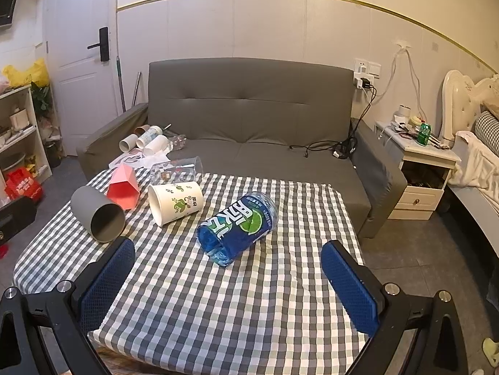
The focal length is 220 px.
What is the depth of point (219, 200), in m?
0.428
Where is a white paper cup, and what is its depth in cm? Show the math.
Pixel: (171, 202)
Edges: (174, 183), (177, 218)
Size in pixels = √((177 − 174)² + (218 − 183)²) = 35 px
Actual size ≈ 5.8 cm
Distance from the camera = focal length × actual size / size in pixels = 220 × 5.8 / 35 = 36.5 cm
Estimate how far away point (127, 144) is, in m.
1.087
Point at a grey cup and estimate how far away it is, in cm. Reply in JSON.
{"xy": [101, 216], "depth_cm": 35.5}
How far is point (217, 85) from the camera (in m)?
1.140
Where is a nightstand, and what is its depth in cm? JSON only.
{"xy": [419, 193], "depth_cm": 93.1}
